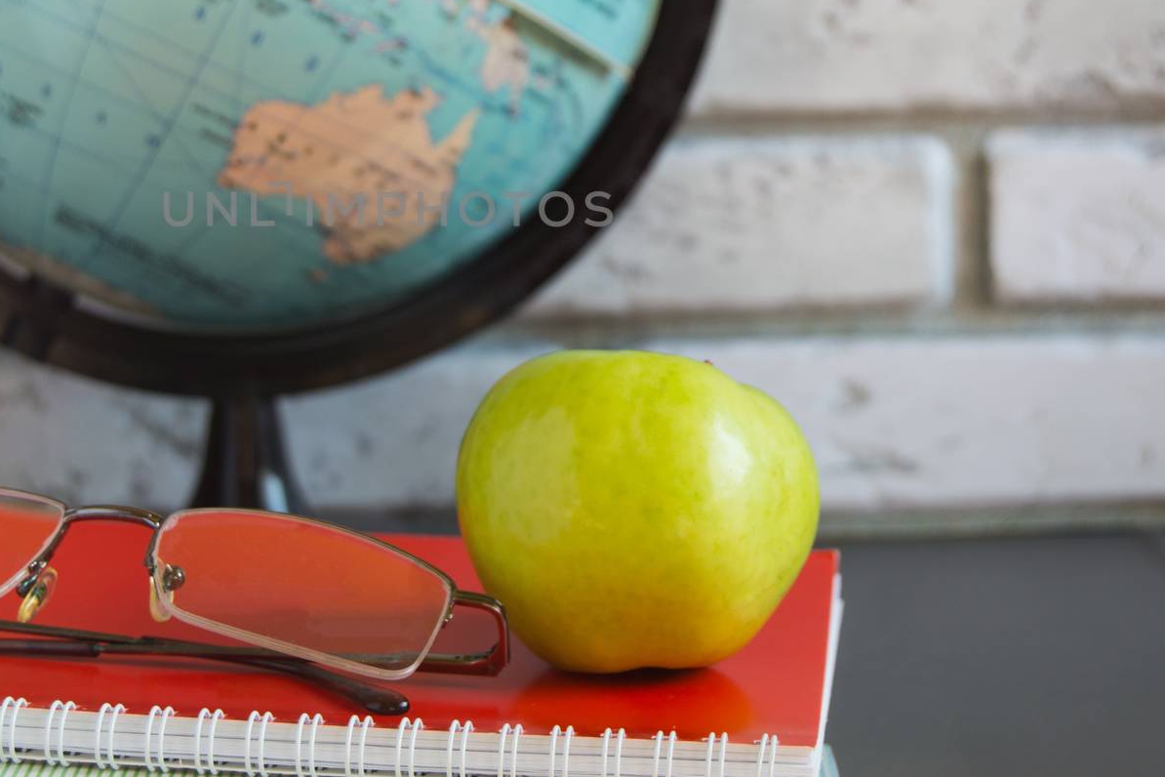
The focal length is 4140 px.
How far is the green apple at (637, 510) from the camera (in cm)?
73.7
